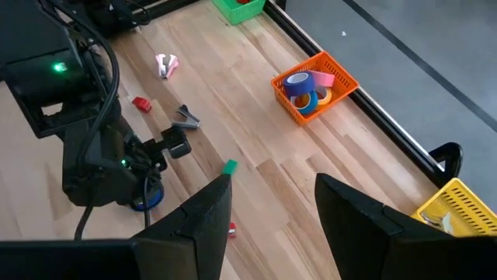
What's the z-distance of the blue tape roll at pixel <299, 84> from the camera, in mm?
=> about 486 millimeters
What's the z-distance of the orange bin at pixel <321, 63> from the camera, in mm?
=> about 564 millimeters
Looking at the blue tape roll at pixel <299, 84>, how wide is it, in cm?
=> about 5.7 centimeters
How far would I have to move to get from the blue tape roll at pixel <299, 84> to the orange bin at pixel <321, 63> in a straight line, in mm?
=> about 120 millimeters
